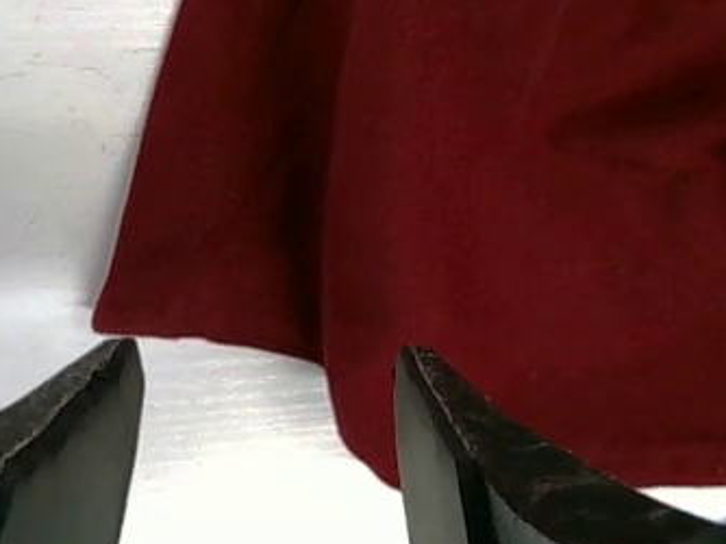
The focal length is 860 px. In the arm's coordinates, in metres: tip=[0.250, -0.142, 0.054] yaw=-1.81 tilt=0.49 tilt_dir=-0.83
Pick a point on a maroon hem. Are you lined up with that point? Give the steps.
Maroon hem: at (529, 64)
Where the gripper would land: (221, 271)
Offset right in the image ≈ 0.055 m
Offset up in the image ≈ 0.044 m
Image right, in the arm's axes = (cos(yaw), sin(yaw)) = (cos(-1.81), sin(-1.81)) = (-0.237, -0.972)
Image up, in the arm's axes = (-sin(yaw), cos(yaw)) = (0.972, -0.237)
Move = offset right × image right + offset up × image up = 0.055 × (-0.237, -0.972) + 0.044 × (0.972, -0.237) = (0.030, -0.064) m
Target = tip + move = (0.250, -0.142) + (0.030, -0.064) = (0.280, -0.206) m
Length of the move = √(0.030² + (-0.064)²) = 0.071 m
Lined up (within 0.02 m)? 0.071 ≥ 0.02, so no
